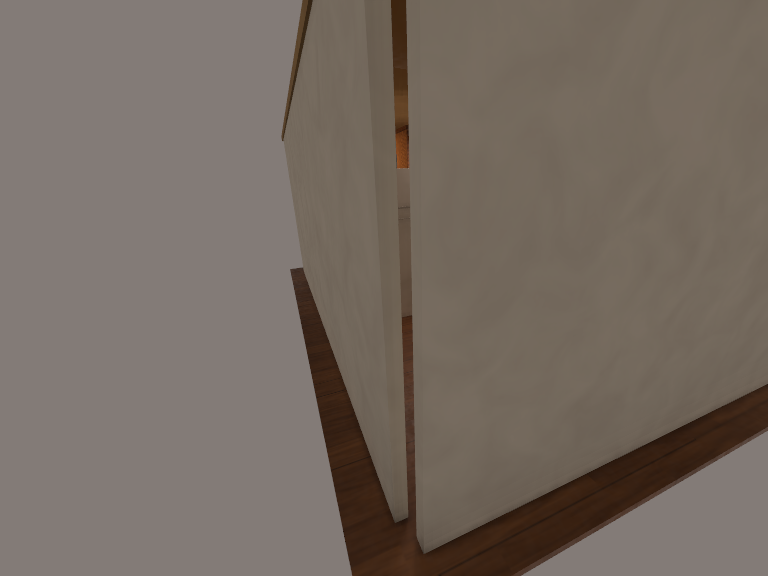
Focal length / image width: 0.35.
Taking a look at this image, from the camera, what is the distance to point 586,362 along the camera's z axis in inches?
54.57

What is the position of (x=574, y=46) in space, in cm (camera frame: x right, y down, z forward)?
(56.4, -71.5, 85.3)

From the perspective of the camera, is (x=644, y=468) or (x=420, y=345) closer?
(x=420, y=345)

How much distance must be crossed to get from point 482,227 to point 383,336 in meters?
0.556

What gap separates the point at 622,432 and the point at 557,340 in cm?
106.9

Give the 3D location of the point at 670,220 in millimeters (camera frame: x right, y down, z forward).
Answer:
(1260, -297, 1266)

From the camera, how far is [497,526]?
4.981 ft

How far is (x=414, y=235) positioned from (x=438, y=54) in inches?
18.41

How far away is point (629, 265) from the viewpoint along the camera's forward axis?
4.154 ft

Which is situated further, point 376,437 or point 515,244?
point 376,437

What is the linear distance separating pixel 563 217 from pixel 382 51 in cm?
81.5

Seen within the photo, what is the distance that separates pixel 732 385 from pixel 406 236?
301.8 cm

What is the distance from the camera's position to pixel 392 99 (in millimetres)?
895

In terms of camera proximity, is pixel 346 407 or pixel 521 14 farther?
pixel 346 407

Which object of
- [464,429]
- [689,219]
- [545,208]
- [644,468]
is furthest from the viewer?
[644,468]

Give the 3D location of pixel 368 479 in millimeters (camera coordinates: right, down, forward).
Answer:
(-97, 1193, 1795)

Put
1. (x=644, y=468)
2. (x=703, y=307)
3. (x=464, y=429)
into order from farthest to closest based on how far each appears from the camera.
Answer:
(x=644, y=468) > (x=703, y=307) > (x=464, y=429)

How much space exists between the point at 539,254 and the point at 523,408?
0.732 meters

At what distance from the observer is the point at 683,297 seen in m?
1.505

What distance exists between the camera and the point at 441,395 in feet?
3.669

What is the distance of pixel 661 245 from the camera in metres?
1.300

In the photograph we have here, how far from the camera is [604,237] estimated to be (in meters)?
1.155

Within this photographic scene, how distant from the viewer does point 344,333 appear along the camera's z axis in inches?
84.59
